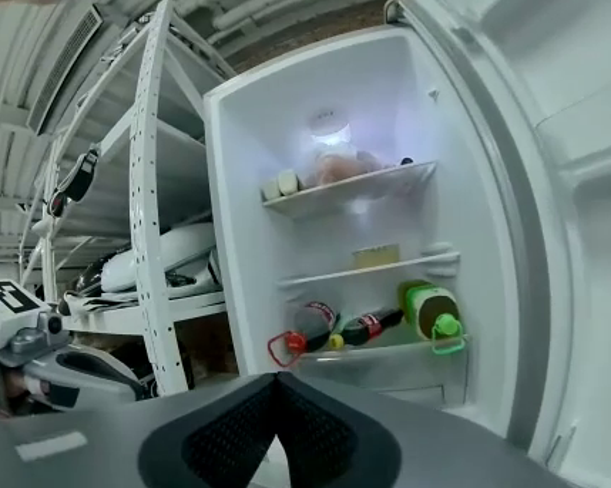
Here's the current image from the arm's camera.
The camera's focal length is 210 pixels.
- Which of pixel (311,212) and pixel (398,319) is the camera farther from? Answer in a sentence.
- Pixel (311,212) is the farther one.
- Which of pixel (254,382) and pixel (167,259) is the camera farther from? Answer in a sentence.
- Pixel (167,259) is the farther one.
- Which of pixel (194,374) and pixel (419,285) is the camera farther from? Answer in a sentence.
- Pixel (194,374) is the farther one.
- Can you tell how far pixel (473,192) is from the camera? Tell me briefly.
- About 311 mm from the camera.
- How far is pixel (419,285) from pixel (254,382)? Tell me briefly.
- Somewhere around 528 mm.
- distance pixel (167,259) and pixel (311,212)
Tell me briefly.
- Around 446 mm.
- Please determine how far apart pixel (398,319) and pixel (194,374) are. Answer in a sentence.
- That's roughly 930 mm.
